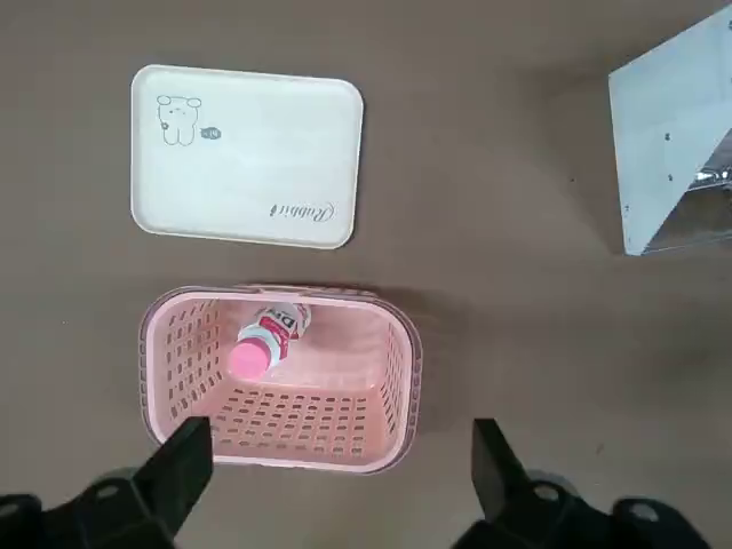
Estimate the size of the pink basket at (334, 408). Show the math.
True size ≈ 29.8 cm
Edges: (139, 365), (419, 386)
Size in the image = √((419 - 139)² + (386 - 365)²) = 281 px
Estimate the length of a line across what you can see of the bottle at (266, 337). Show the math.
True size ≈ 5.1 cm
Edges: (251, 323), (286, 356)
Size in the image = √((286 - 251)² + (356 - 323)²) = 48 px
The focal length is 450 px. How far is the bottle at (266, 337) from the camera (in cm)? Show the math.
Depth = focal length · true size / size in the image = 450 · 5.1 / 48 = 47.8 cm
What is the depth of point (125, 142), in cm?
60.2
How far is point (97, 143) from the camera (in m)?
0.603
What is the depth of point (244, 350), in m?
0.436
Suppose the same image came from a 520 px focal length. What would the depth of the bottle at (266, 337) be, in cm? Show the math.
Depth = focal length · true size / size in the image = 520 · 5.1 / 48 = 55.2 cm
